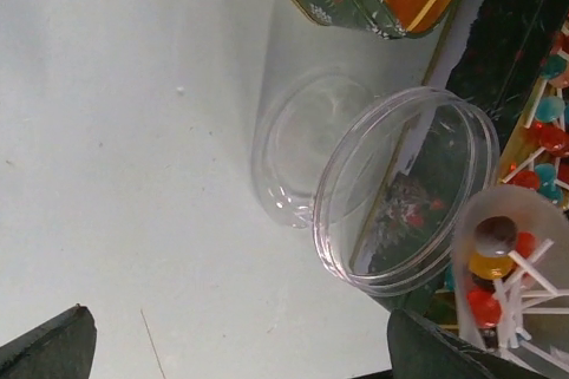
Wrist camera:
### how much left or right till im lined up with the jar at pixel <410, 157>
right: 7.7 cm

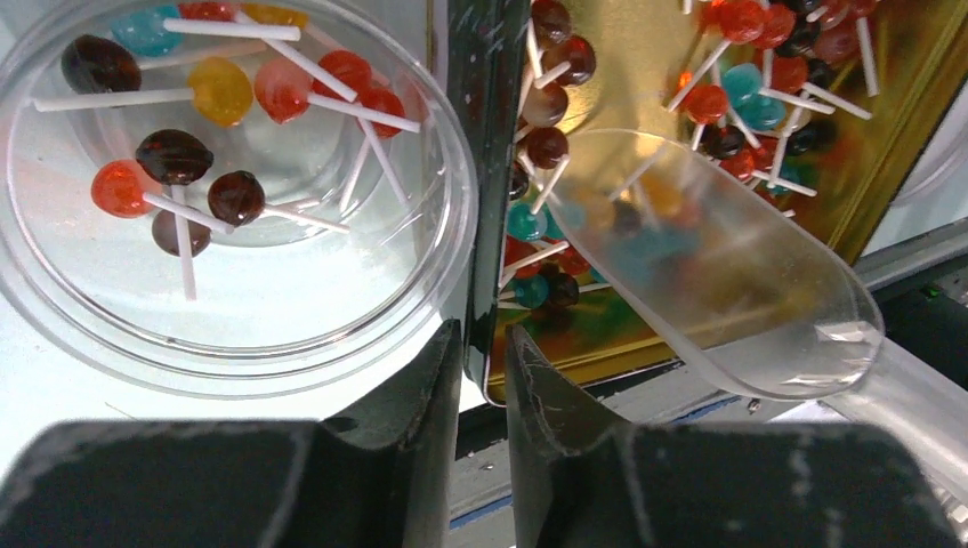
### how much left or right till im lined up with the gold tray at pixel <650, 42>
right: 5.8 cm

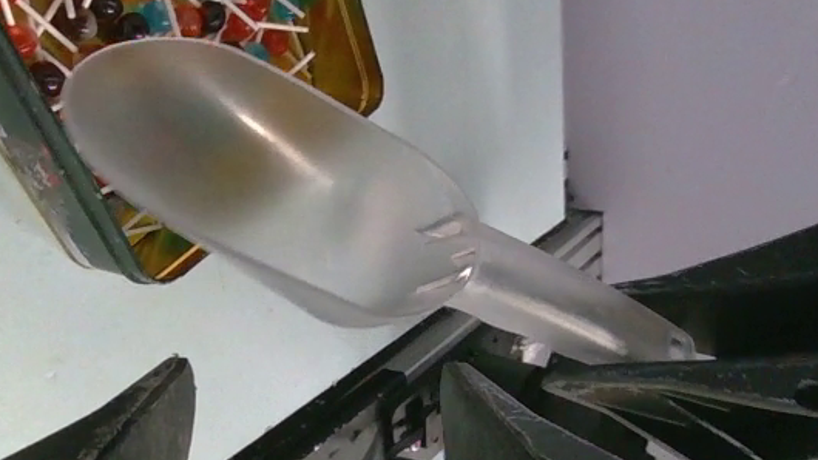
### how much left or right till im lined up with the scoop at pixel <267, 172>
left: 1.2 cm

